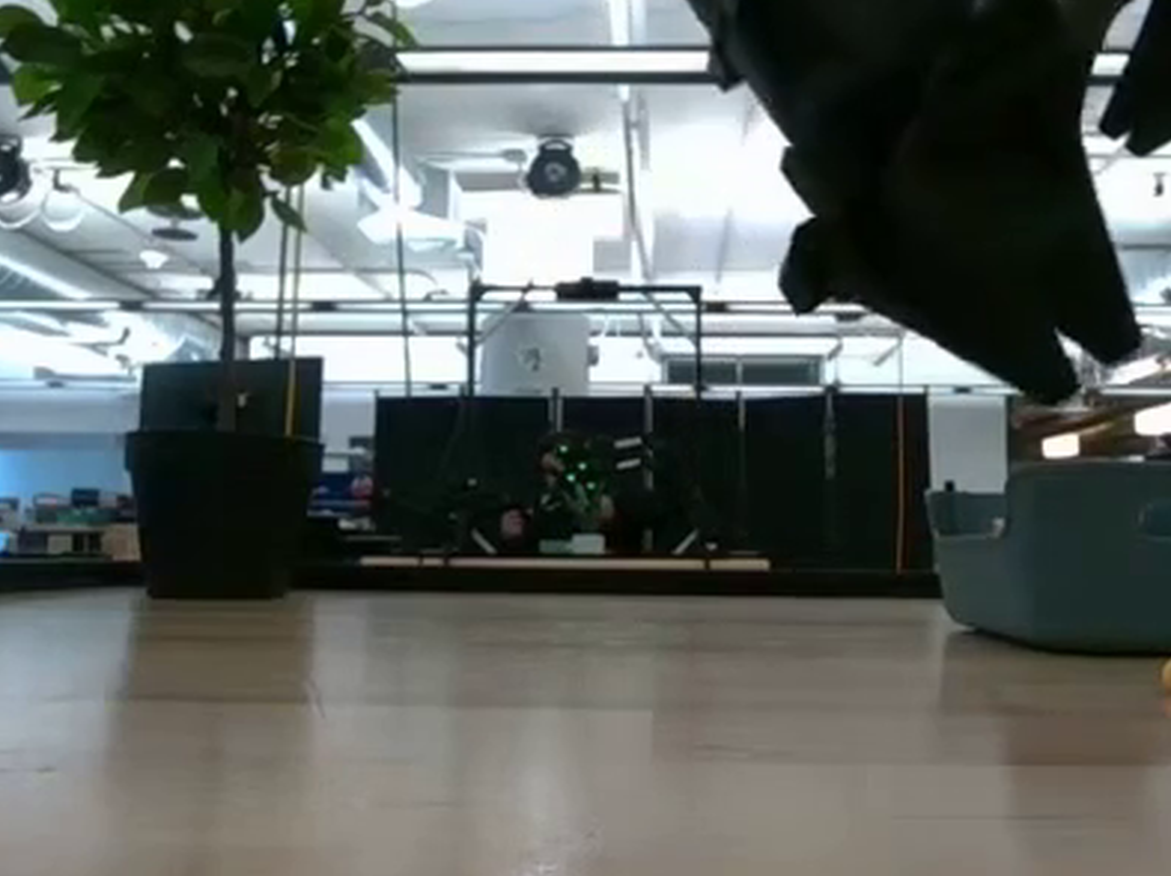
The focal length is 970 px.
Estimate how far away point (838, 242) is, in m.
0.310
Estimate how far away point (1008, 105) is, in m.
0.234
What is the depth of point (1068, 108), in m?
0.237
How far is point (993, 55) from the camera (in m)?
0.225
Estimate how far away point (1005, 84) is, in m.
0.222
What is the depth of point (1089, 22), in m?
0.226
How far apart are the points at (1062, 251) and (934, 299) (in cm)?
5.4
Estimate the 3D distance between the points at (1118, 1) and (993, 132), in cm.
8.1
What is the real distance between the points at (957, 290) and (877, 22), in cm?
10.3
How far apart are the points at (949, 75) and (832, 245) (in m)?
0.094
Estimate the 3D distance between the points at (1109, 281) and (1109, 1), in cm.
10.0
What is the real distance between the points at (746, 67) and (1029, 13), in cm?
8.2
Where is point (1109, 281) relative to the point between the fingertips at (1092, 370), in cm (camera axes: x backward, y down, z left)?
2.2, -2.1, 0.5
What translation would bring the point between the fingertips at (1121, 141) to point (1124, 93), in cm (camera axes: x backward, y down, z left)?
2.6, -1.3, 1.1
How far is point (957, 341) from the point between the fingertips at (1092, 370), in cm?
3.9
